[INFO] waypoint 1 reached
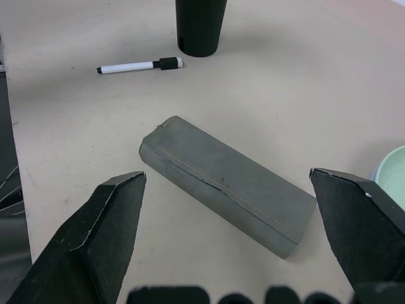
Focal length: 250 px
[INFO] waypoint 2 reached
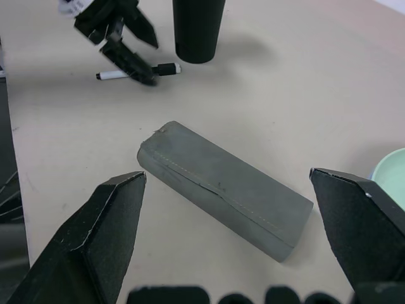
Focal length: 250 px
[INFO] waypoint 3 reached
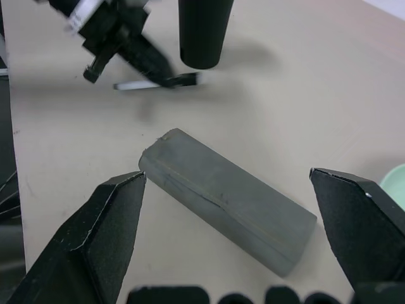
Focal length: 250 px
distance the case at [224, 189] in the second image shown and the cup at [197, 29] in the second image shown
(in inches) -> 8.2 inches
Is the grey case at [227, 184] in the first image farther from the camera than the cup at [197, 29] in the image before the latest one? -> no
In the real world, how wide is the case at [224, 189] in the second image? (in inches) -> 2.2 inches
